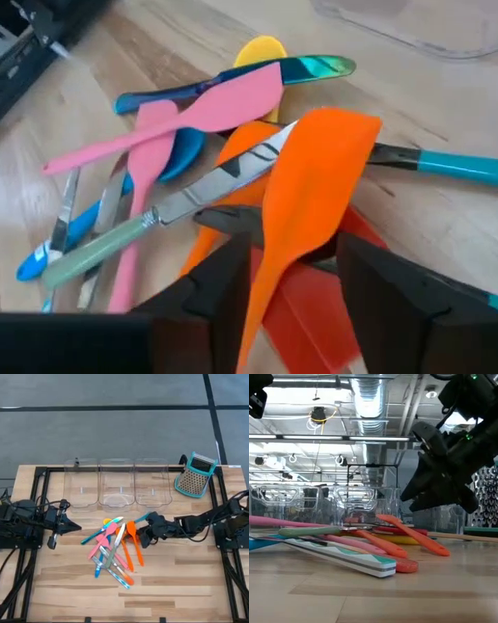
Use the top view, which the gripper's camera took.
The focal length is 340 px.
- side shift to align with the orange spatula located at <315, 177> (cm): 1.1 right
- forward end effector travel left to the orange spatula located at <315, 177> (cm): 4.0
